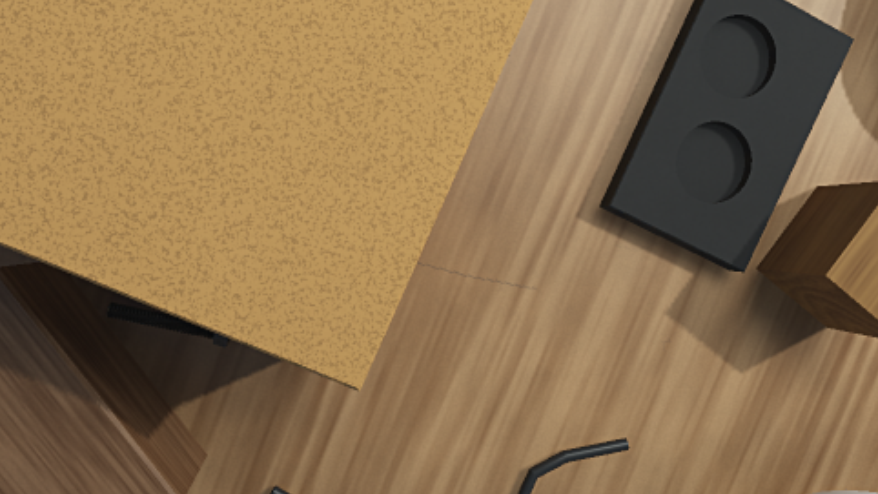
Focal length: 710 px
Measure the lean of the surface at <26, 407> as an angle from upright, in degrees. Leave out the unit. 90
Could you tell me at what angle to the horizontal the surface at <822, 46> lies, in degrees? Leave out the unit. 0
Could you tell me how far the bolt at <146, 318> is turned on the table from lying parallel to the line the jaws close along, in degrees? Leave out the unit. 14
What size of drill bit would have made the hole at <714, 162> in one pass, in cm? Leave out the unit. 3.1
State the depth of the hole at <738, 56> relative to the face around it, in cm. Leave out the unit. 0.4
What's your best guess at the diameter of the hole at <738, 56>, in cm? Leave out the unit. 3.1
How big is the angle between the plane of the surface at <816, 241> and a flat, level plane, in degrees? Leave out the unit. 90
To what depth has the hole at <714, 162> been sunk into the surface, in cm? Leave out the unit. 0.5
